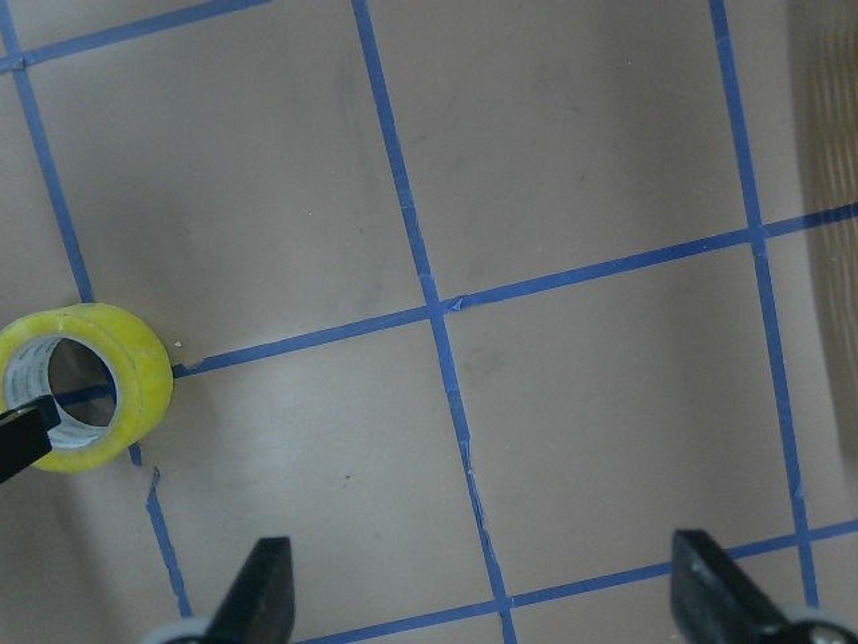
Q1. I need the offset from my fingertips to the tape along my own left/right, up/down and forward/back axes.
A: right 22 centimetres, then up 2 centimetres, then forward 26 centimetres
B: left 22 centimetres, then down 2 centimetres, then forward 26 centimetres
C: right 22 centimetres, then down 2 centimetres, then forward 26 centimetres
D: left 22 centimetres, then up 2 centimetres, then forward 26 centimetres
A1. D

